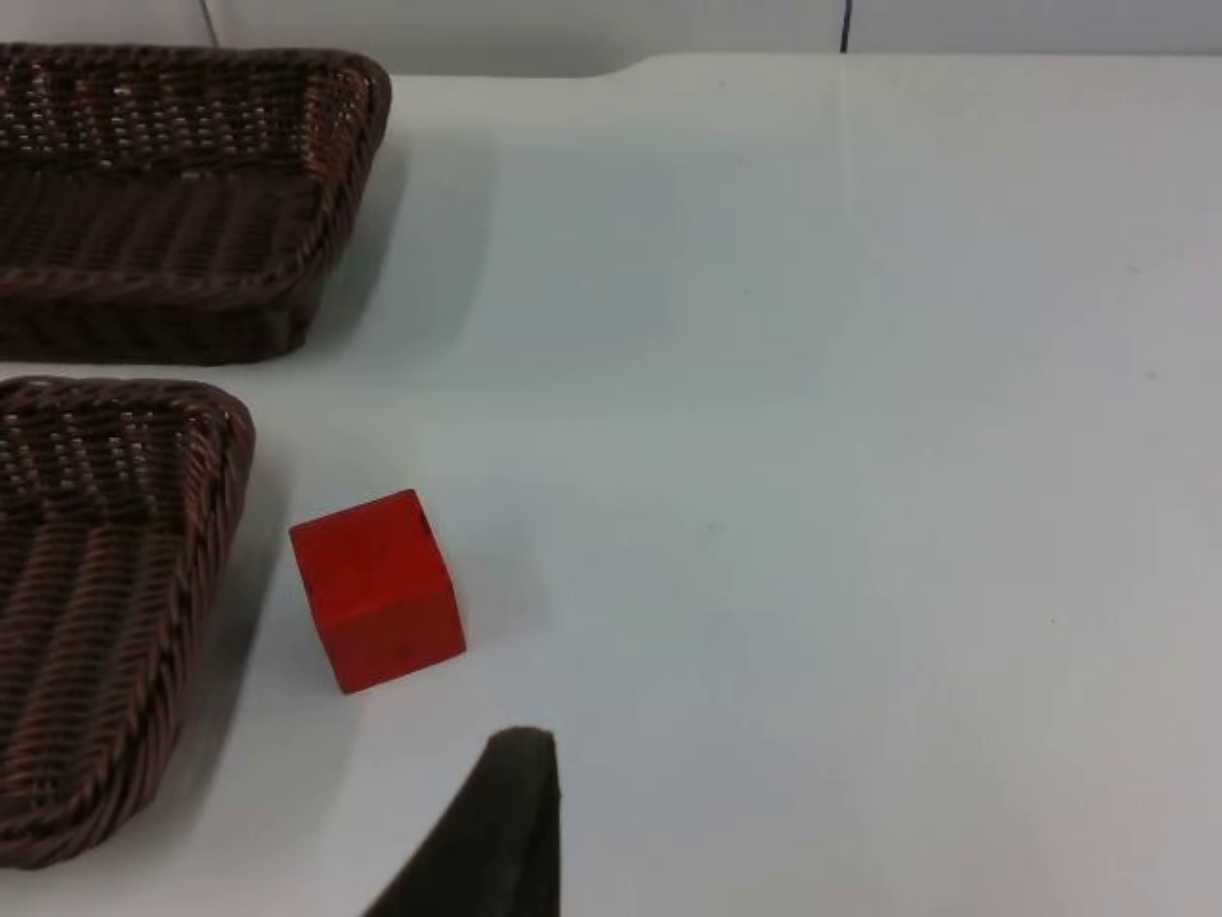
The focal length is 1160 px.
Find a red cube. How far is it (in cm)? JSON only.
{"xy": [377, 589], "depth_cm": 41.1}
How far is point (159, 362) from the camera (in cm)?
55.6
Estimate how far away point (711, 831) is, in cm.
40.0
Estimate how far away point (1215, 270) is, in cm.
57.5
